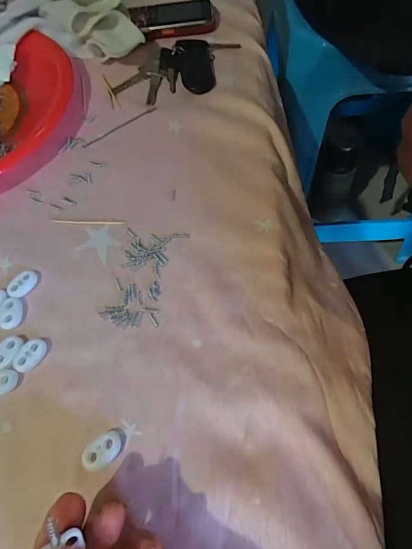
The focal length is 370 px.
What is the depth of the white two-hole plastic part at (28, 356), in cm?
24.4
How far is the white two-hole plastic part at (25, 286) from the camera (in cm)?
27.0
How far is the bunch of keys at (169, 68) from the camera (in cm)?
38.4
